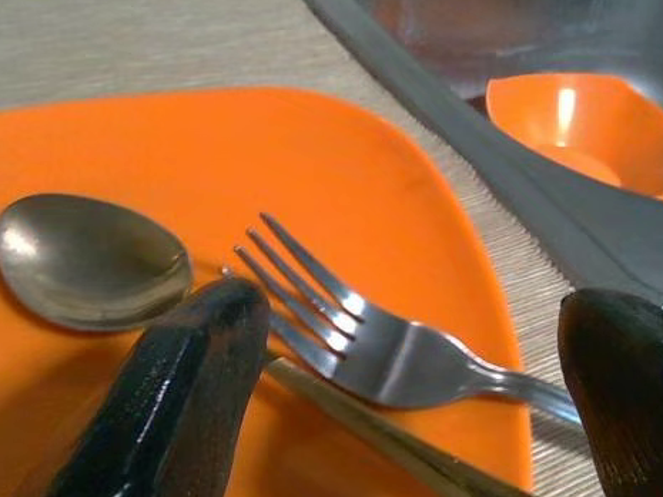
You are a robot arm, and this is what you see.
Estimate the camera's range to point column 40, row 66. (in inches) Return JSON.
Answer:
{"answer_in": 10.5}
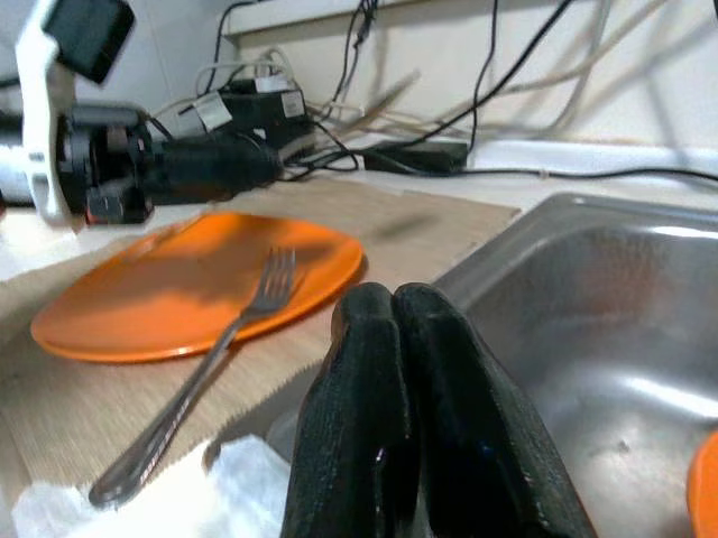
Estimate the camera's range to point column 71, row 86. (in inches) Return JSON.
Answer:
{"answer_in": 9.0}
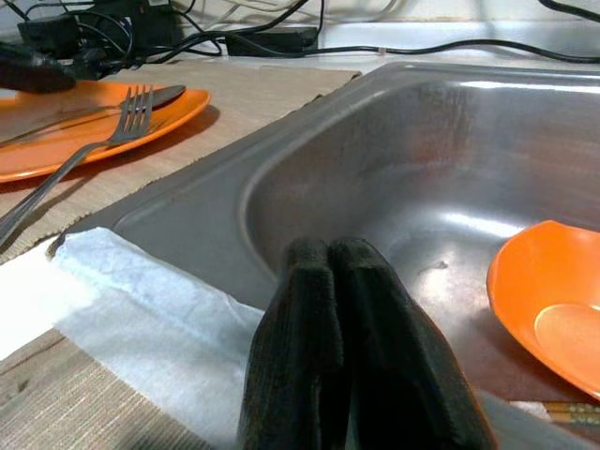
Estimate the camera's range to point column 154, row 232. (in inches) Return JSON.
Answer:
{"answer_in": 6.4}
